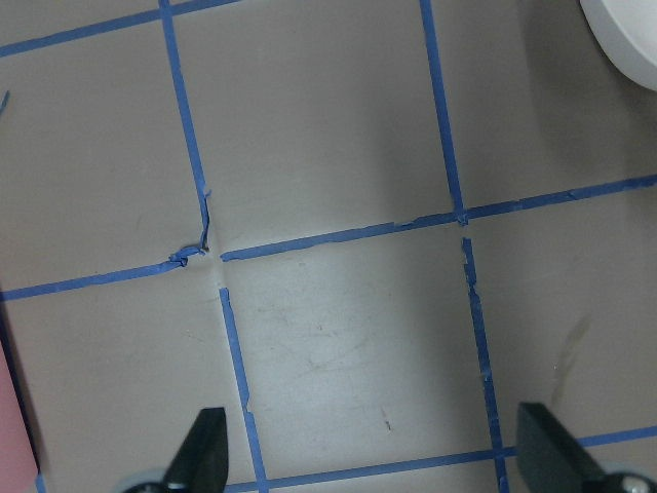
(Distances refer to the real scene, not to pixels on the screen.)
The segment joining the point at (511, 426) and the point at (526, 123) has a length of 11.4 in.
From the viewpoint of this photo, the point at (204, 400) is 19.0 in away.
The estimated depth of the point at (202, 394) from the camera is 19.0 in.
In this image, the depth of the point at (511, 426) is roughly 18.3 in.
